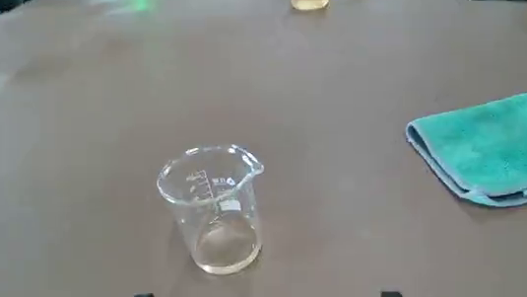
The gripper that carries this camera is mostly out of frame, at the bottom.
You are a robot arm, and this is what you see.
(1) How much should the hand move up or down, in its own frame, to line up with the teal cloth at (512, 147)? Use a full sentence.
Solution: For the arm to point straight at the teal cloth at (512, 147), its up/down shift in the gripper frame is 4.6 cm up.
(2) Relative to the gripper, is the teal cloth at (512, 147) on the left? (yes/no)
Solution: no
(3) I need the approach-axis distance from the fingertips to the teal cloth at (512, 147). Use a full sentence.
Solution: Only counting the approach direction, the teal cloth at (512, 147) is forward of the fingertip plane by 17.0 cm.
